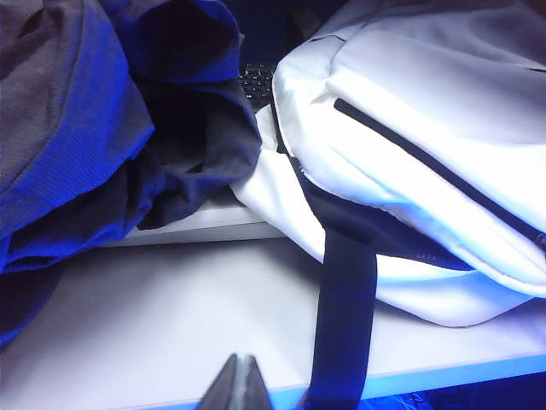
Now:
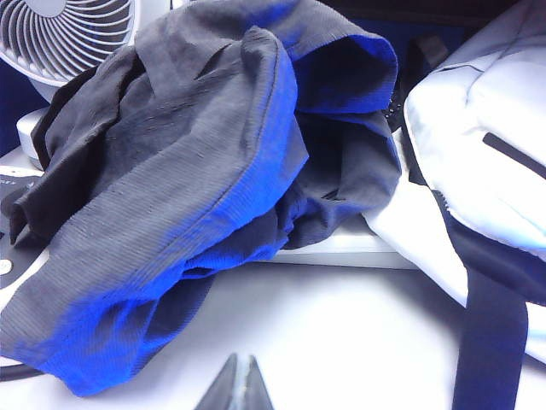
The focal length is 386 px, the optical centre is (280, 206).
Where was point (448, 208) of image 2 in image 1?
[304, 173]
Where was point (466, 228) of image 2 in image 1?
[322, 191]
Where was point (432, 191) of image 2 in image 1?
[290, 158]
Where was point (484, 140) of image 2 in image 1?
[335, 106]
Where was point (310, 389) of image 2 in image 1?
[176, 367]
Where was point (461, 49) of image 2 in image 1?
[331, 20]
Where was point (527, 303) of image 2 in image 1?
[378, 255]
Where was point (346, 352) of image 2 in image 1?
[218, 324]
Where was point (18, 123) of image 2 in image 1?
out of view
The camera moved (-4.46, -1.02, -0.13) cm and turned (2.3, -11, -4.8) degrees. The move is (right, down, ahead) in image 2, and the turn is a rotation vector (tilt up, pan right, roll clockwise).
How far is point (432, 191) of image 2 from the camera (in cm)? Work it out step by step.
Same point in image 1: (290, 158)
Lens distortion: small
Without the rotation = (290, 158) rotated by (-2.3, 11, 4.8) degrees = (369, 177)
Parallax in x = 369 − 432 = -63 px
Pixels from centre = 369 − 280 = 89 px
Depth = (focal length × move right − pixels from centre × move ahead) ÷ parallax = (386 × (-4.46) − 89 × (-0.13)) ÷ (-63) = (-1721.56 − (-11.57)) ÷ (-63) = -1709.99 ÷ (-63) = 27.1 cm
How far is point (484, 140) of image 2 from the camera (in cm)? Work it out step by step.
Same point in image 1: (335, 106)
Lens distortion: small
Without the rotation = (335, 106) rotated by (-2.3, 11, 4.8) degrees = (421, 126)
Parallax in x = 421 − 484 = -63 px
Pixels from centre = 421 − 280 = 141 px
Depth = (focal length × move right − pixels from centre × move ahead) ÷ parallax = (386 × (-4.46) − 141 × (-0.13)) ÷ (-63) = (-1721.56 − (-18.33)) ÷ (-63) = -1703.23 ÷ (-63) = 27.0 cm
